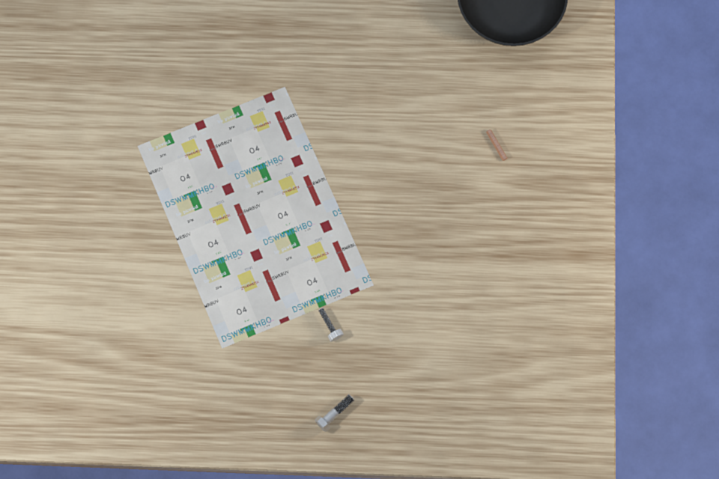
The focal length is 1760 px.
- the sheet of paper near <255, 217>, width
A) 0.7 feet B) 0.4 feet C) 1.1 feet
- A)
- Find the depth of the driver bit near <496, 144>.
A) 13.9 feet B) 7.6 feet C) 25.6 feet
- B)
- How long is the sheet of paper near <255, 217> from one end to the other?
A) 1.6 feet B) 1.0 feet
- B)
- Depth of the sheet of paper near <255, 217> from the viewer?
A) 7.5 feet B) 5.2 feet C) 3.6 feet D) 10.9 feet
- A)
